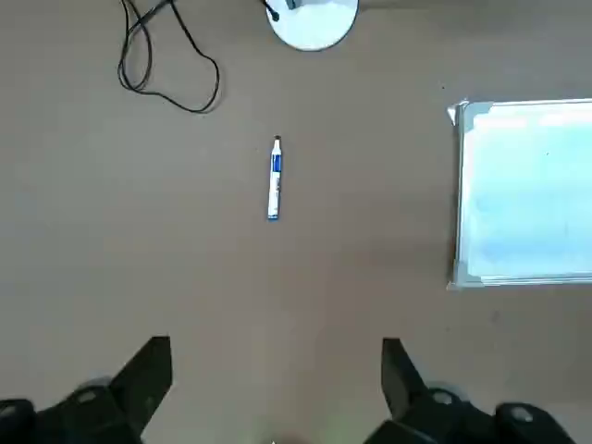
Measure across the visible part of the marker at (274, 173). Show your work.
Physical span ≈ 13.5 cm
Opposite edges: (272, 219), (277, 136)
Span in pixels = √((277 - 272)² + (219 - 136)²) = 83 px
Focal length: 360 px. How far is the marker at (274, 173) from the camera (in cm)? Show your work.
Depth = focal length × physical span / span in pixels = 360 × 13.5 / 83 = 58.6 cm
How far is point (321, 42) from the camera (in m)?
0.545
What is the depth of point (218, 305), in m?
0.633
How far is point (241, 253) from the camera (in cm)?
61.5
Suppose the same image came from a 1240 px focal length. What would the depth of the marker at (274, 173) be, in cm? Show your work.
Depth = focal length × physical span / span in pixels = 1240 × 13.5 / 83 = 201.7 cm
